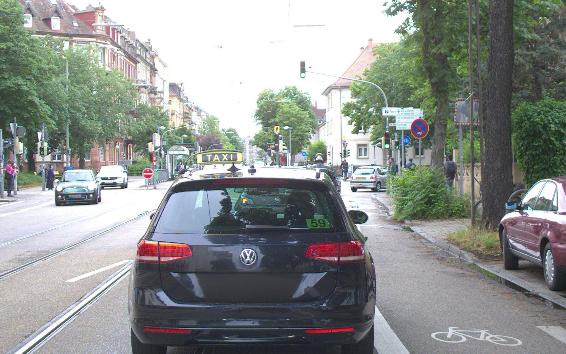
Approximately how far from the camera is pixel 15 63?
68.7 meters

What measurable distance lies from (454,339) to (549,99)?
2621 centimetres

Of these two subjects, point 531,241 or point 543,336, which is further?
point 531,241

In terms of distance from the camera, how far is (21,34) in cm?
6906

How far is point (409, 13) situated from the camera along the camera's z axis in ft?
88.6

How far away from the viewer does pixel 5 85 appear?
68.2 metres

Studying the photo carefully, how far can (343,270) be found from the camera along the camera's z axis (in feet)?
21.0

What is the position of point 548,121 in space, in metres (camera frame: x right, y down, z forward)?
(7.77, -1.49, 29.40)

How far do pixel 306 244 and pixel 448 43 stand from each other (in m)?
22.8

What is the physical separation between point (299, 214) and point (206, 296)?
0.82 m

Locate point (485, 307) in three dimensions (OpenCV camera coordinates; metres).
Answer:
(2.24, 1.46, 11.09)

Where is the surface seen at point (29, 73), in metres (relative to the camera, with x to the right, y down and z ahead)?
(-17.35, -6.82, 69.54)

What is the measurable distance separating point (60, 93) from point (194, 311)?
2850 inches

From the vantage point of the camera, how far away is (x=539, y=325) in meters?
10.0

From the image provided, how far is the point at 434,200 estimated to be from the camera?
2804 cm

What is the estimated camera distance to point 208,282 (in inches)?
251

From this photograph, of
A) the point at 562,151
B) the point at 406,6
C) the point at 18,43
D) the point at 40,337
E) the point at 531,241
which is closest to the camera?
the point at 40,337

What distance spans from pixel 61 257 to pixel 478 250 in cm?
699

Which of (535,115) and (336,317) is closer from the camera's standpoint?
(336,317)

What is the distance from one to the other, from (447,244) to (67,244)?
7.20m

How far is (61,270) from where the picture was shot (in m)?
14.0

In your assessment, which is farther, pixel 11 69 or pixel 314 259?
pixel 11 69

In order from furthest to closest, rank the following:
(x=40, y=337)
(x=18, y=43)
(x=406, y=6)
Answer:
(x=18, y=43) > (x=406, y=6) > (x=40, y=337)
